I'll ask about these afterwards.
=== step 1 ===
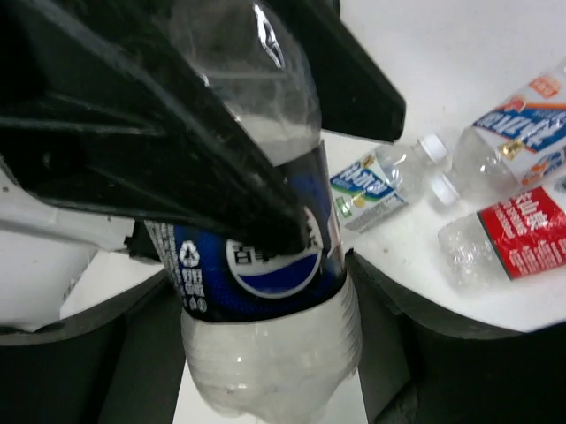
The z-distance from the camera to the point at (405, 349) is 0.07 metres.
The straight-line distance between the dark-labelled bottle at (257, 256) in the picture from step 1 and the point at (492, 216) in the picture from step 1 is 0.25 metres.
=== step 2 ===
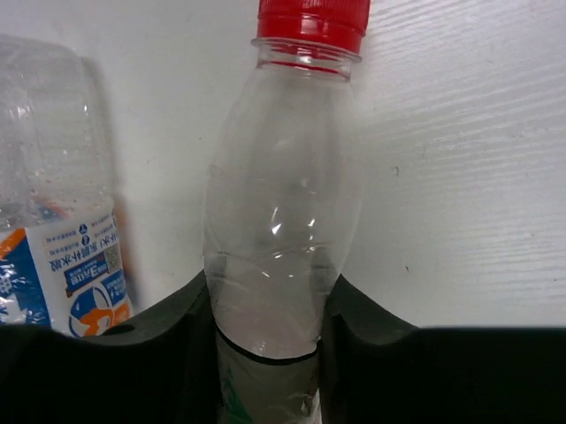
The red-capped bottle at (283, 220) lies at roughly 0.12 metres from the camera.
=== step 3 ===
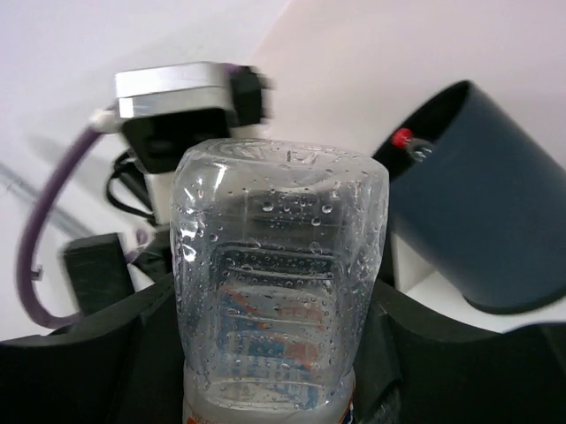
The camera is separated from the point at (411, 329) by 0.07 metres.
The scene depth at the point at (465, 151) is 0.39 metres.
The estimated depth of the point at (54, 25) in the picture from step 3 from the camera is 0.63 metres.
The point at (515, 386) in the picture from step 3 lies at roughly 0.04 metres from the camera.
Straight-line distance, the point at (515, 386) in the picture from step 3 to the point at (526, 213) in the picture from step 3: 0.46 metres.
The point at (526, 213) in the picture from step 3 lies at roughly 0.41 metres from the camera.
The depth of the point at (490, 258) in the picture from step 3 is 0.44 metres.
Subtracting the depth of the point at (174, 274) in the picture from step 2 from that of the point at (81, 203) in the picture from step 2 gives -0.03 metres.
